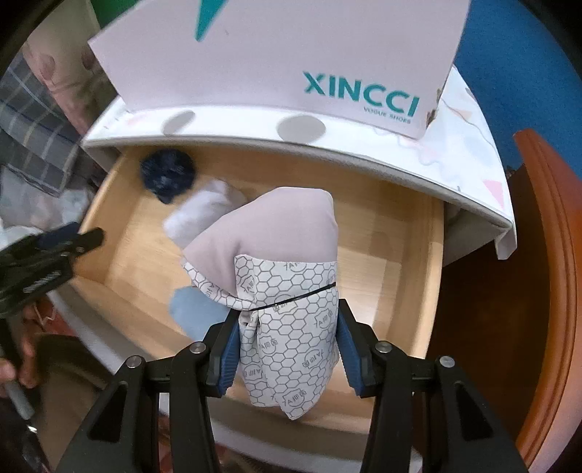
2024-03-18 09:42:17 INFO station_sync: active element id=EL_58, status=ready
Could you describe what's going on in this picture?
A black gripper is holding a bundle of soft cloth, partly covered in a honeycomb pattern, above an open drawer with a wooden interior. More bundled cloth lies inside the drawer, and a white box with green lettering sits on top of the cabinet. Another black gripper and some patterned fabric are visible at the left.
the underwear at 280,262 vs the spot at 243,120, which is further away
the spot at 243,120
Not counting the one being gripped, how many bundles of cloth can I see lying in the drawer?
Three
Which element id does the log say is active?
EL_58
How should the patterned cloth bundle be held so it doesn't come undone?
Grip it gently around the middle
